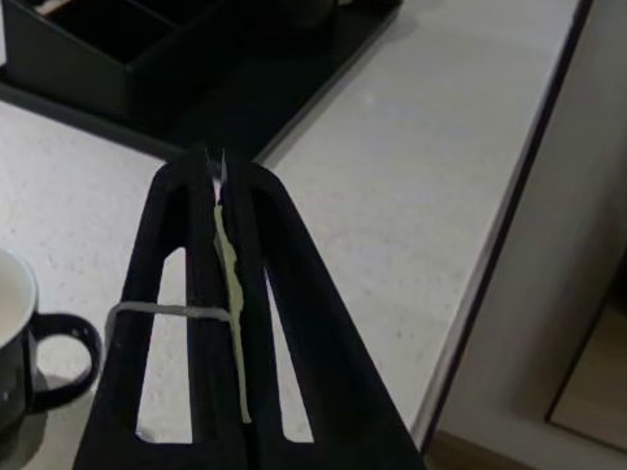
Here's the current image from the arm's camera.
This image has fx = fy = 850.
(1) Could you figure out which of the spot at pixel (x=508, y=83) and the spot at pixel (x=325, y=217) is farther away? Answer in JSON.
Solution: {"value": "spot at pixel (x=508, y=83)"}
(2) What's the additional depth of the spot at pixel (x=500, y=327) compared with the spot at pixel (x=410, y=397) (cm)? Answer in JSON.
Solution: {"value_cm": 78.5}
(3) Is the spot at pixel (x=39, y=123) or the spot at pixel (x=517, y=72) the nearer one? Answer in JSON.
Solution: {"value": "spot at pixel (x=39, y=123)"}
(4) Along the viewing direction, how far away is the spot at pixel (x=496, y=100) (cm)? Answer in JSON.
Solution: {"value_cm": 76.4}
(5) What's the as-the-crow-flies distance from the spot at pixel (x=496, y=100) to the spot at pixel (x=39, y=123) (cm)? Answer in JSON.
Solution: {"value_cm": 38.8}
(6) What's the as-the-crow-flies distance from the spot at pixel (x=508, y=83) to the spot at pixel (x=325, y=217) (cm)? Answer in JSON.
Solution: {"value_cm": 27.2}
